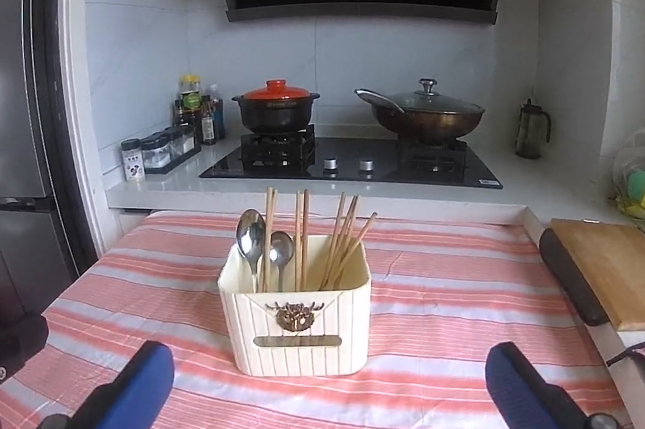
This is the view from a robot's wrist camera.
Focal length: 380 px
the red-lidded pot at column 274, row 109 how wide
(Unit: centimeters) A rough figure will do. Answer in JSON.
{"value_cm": 21}
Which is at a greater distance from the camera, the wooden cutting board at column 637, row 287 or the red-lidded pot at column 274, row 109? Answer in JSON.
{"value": "red-lidded pot"}
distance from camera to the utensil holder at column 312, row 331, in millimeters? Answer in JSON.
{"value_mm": 399}
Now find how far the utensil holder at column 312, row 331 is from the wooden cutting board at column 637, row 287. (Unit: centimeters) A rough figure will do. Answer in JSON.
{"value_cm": 48}
